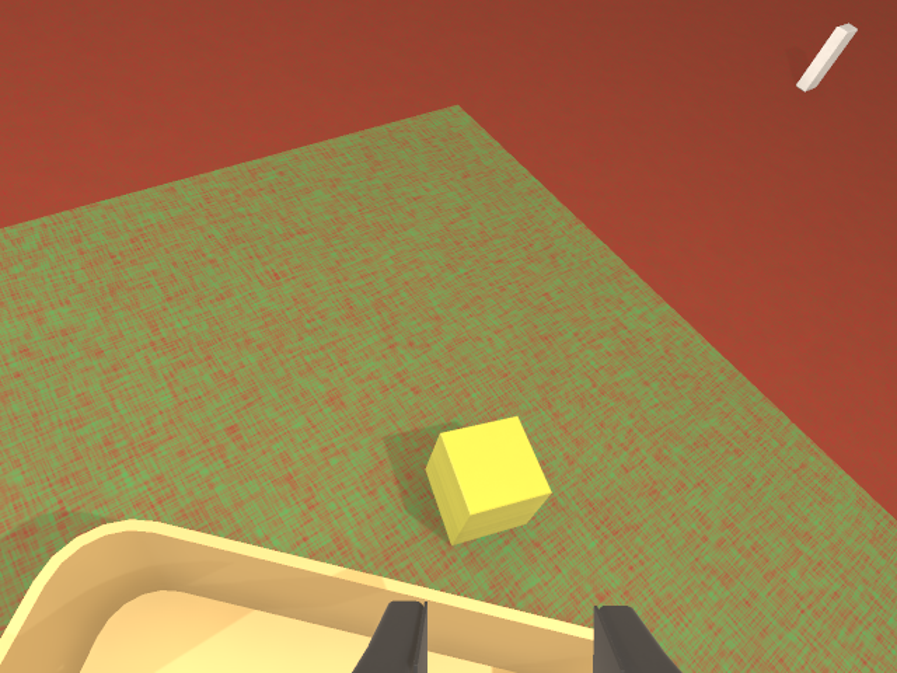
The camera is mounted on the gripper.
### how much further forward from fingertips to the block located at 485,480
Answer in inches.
6.2 inches

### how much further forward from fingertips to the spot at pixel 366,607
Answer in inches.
3.9 inches

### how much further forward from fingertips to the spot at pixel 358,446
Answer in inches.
7.9 inches

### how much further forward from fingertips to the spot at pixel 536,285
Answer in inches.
12.4 inches

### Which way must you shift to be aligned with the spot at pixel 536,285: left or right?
right

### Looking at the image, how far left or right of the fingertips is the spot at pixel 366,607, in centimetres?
5.4 centimetres to the left

